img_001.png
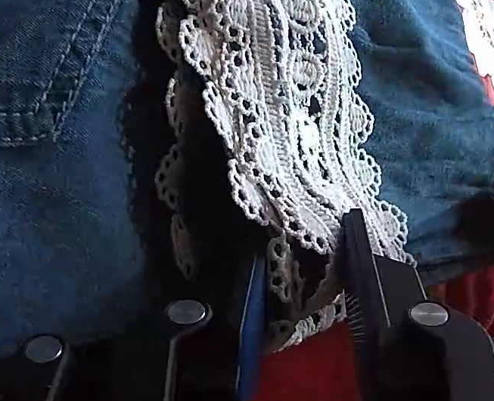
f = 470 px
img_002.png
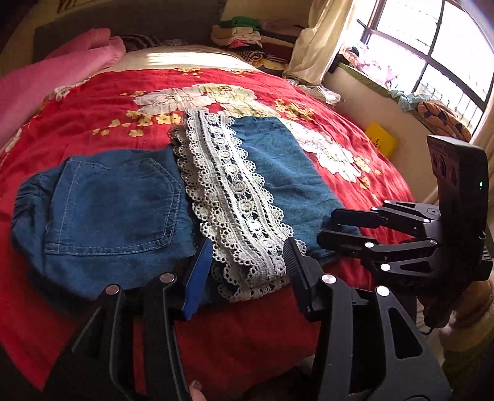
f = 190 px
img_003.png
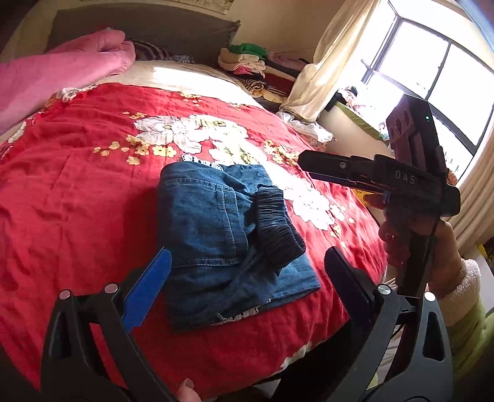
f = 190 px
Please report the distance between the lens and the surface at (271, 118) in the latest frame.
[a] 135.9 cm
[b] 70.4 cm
[b]
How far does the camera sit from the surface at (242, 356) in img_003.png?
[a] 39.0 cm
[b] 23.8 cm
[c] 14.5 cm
[c]
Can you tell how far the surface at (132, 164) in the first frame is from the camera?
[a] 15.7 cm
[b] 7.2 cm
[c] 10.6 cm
[c]
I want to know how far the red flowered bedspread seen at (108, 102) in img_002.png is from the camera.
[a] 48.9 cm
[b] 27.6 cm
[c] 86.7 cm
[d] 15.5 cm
[b]
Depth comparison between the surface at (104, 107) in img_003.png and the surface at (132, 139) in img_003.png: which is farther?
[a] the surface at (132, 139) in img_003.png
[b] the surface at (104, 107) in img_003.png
[b]
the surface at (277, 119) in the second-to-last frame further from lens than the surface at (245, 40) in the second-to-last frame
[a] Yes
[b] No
[b]
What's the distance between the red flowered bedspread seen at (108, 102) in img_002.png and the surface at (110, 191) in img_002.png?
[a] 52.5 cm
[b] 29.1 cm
[b]
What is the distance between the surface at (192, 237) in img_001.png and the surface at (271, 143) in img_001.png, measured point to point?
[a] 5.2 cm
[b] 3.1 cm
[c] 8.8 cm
[b]
